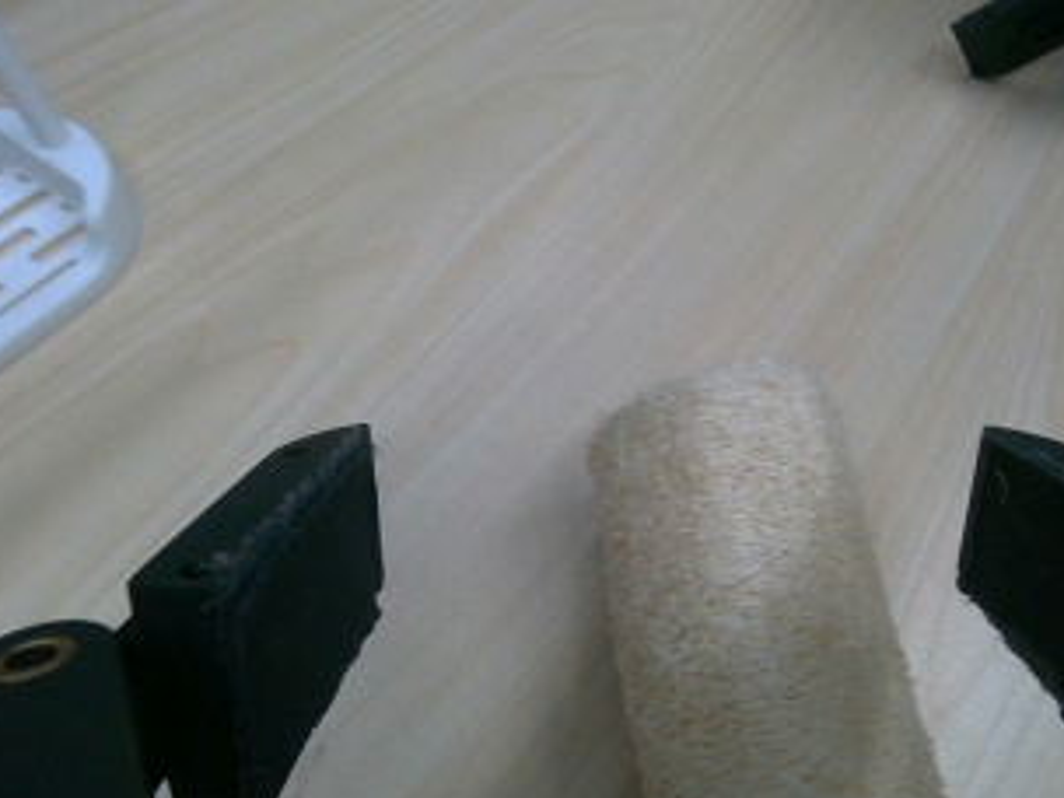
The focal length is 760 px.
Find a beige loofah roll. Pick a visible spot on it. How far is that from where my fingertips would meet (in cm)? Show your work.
Where the fingertips would meet: pixel (670, 470), depth ≈ 11.4 cm
Beige loofah roll: pixel (778, 733), depth ≈ 10.7 cm
Forward = object depth - fingertip depth = 10.7 - 11.4 = -0.7 cm
Right of the fingertips ≈ 1.5 cm
Down from the fingertips ≈ 3.7 cm
Total distance = √(forward² + right² + down²) = √((-0.7)² + 1.5² + 3.7²) = 4.1 cm
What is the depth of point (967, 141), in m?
0.244
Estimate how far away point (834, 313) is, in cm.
20.5
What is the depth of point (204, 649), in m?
0.063
